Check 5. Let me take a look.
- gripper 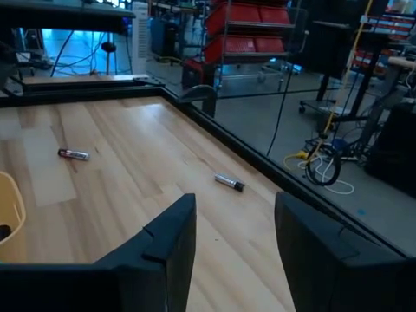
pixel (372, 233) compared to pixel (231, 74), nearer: pixel (372, 233)
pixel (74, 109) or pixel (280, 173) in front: pixel (280, 173)
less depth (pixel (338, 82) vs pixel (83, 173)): pixel (83, 173)
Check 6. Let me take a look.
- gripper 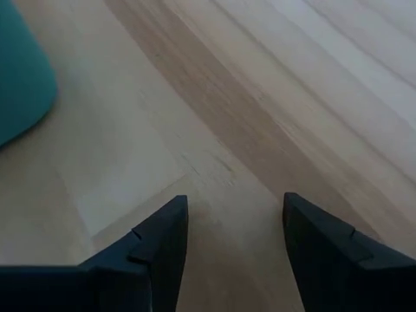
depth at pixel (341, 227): 8 cm
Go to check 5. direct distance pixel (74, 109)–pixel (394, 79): 236 cm
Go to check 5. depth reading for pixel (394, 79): 214 cm
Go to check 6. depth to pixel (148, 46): 15 cm
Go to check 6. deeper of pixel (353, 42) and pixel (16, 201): pixel (353, 42)
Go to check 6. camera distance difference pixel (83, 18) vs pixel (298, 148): 4 cm
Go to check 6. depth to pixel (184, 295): 10 cm
